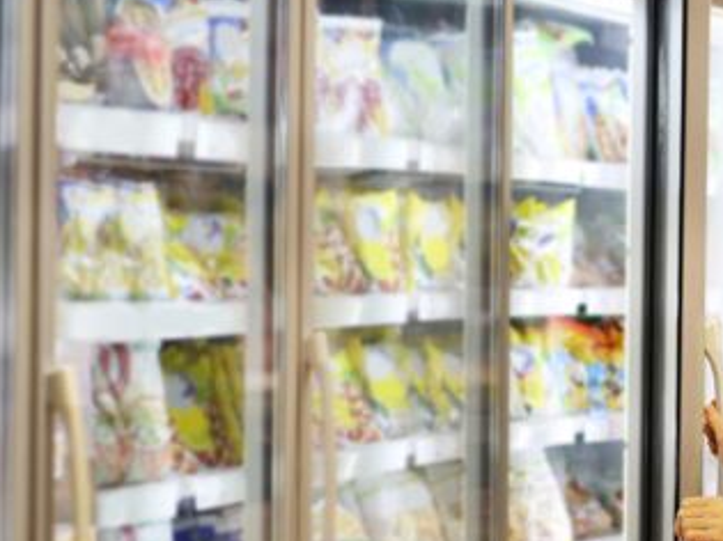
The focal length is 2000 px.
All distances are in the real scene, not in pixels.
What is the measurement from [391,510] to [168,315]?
2.47 ft

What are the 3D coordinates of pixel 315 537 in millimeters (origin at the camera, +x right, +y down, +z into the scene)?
(-72, 427, 3224)

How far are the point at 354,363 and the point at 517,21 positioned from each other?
84cm

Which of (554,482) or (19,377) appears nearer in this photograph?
(19,377)

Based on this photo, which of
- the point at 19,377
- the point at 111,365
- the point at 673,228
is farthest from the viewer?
the point at 673,228

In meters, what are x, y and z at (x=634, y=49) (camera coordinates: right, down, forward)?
(0.53, -0.43, 3.82)

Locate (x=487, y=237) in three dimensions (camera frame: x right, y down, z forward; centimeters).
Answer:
(21, -6, 336)

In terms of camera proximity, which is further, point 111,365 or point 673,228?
point 673,228

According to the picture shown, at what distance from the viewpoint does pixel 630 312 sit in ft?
12.7

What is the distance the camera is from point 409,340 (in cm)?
345

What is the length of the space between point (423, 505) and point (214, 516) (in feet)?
1.79

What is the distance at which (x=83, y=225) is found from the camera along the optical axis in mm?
2792

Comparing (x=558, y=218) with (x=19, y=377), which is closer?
(x=19, y=377)

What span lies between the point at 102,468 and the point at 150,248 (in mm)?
322

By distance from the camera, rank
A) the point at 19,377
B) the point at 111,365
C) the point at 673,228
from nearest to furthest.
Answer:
the point at 19,377 < the point at 111,365 < the point at 673,228

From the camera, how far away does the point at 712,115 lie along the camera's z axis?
170 inches

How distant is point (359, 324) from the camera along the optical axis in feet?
10.6

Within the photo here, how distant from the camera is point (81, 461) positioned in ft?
8.01

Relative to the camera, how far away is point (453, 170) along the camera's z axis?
3360 mm

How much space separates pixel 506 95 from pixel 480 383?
1.62ft

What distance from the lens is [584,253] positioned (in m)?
3.97

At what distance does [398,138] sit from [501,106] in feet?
0.62

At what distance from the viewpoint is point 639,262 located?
3841 millimetres
